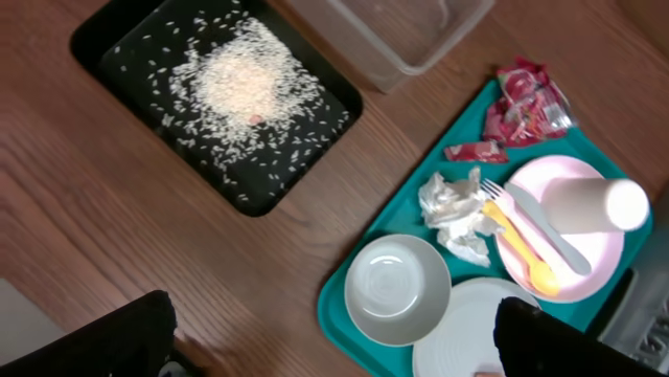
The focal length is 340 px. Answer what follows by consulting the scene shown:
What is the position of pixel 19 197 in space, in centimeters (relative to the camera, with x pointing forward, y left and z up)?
(35.8, 33.7, -0.8)

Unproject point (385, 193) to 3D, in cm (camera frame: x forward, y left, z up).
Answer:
(42.0, -6.1, -0.5)

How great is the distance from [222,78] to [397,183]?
0.24m

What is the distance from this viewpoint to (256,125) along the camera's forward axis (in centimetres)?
39.7

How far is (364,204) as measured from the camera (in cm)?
41.5

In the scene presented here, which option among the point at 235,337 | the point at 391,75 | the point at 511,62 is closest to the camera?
the point at 391,75

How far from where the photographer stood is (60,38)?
373mm

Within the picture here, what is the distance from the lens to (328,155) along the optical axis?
1.351 feet

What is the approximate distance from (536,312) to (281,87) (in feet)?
1.23

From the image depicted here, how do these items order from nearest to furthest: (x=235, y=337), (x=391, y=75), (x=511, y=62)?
1. (x=391, y=75)
2. (x=235, y=337)
3. (x=511, y=62)

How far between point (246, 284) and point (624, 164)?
0.54 metres

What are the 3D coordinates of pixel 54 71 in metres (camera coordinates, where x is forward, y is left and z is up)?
(0.370, 0.309, 0.130)

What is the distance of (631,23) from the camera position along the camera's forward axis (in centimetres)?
49.2

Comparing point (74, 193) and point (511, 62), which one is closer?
point (74, 193)

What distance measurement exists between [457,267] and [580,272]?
0.17m

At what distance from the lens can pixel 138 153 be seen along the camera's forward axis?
0.38 metres

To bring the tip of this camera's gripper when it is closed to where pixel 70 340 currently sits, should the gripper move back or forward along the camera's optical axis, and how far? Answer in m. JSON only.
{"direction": "back", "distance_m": 0.031}

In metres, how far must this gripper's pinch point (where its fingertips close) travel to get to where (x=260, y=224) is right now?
0.31

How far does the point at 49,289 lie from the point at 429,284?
1.364 ft

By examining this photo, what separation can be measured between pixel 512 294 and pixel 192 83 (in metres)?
0.47

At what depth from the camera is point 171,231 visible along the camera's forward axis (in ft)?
1.24

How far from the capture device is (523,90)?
1.356 ft

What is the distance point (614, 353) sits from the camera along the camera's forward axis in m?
0.06

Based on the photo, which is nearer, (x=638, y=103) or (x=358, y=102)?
(x=358, y=102)

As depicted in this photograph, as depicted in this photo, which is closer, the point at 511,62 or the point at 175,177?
the point at 175,177

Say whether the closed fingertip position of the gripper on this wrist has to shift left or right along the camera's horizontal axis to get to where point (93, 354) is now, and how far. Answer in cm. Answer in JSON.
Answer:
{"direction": "left", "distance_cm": 4.6}

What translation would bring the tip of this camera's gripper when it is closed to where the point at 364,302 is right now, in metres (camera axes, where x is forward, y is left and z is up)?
(0.304, -0.035, -0.099)
